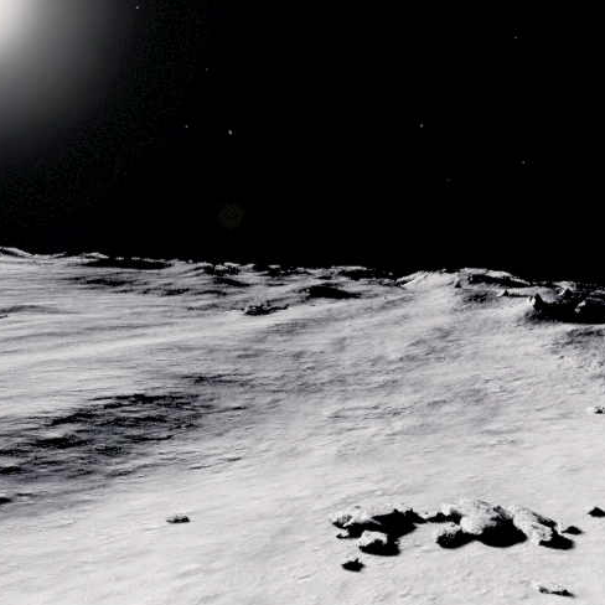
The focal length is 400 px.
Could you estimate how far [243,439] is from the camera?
27.5 m

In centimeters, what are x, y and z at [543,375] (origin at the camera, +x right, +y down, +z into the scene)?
(2634, 792, 4375)

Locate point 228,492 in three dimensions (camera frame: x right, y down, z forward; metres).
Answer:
(-3.36, 8.68, 18.75)

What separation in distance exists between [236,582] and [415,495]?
8.39 meters

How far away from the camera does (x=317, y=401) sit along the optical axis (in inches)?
1476

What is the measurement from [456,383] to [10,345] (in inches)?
2864

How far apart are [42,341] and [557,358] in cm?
8422

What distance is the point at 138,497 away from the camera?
1854 cm

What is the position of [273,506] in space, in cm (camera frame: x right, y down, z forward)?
(-117, 823, 1663)

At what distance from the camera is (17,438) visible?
76.4 feet

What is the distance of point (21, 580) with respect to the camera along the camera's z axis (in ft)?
38.9

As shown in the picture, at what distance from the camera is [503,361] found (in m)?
50.7

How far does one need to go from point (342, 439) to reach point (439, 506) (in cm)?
1283

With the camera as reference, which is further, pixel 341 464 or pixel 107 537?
pixel 341 464

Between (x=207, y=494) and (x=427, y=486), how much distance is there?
9779 mm

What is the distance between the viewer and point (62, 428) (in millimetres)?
25384

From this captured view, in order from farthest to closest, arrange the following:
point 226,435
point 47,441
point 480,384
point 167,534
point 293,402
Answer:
point 480,384 > point 293,402 > point 226,435 > point 47,441 > point 167,534

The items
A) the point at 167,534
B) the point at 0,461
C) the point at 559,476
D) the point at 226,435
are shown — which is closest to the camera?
the point at 167,534

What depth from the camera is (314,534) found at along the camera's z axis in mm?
13490

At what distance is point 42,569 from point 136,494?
6.60m

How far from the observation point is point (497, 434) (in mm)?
26552

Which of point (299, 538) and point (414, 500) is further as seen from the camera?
point (414, 500)
